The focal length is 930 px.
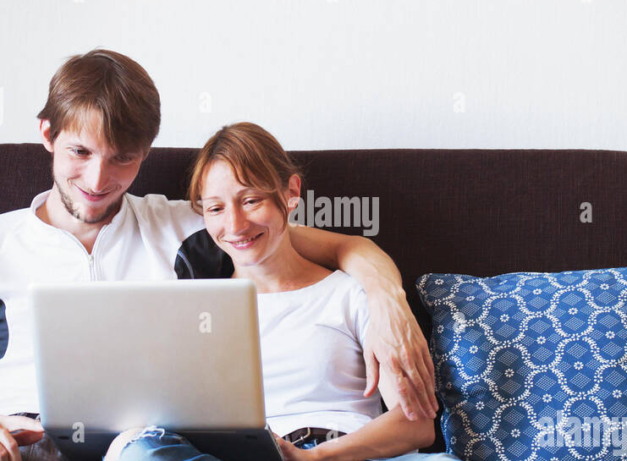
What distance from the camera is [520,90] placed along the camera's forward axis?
2.19m

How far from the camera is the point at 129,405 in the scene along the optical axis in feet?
4.56

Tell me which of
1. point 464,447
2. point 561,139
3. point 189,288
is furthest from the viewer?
point 561,139

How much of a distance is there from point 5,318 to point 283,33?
3.09 ft

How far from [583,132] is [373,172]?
1.84 ft

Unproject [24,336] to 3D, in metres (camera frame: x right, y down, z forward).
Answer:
(-0.53, 0.19, 1.72)

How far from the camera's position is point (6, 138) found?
224cm

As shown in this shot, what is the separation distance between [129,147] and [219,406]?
58cm

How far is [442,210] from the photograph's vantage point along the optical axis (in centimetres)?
194

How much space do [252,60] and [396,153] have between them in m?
0.47

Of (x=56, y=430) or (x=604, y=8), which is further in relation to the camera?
(x=604, y=8)

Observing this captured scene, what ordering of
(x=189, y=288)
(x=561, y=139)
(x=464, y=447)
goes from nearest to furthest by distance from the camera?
(x=189, y=288)
(x=464, y=447)
(x=561, y=139)

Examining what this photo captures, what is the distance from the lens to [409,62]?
221 cm

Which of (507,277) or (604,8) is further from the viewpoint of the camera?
(604,8)

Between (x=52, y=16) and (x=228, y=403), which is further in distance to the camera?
(x=52, y=16)

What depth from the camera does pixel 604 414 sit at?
1636 mm

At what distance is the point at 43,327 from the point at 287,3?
1158mm

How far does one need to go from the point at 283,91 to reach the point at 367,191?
1.32 feet

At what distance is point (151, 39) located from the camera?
2.24 metres

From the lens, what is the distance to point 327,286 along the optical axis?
1755 millimetres

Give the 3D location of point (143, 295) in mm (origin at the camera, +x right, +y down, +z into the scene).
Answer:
(-242, 93, 1327)

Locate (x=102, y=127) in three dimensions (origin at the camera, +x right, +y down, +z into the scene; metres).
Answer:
(-0.38, -0.19, 1.70)

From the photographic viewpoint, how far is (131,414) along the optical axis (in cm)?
140
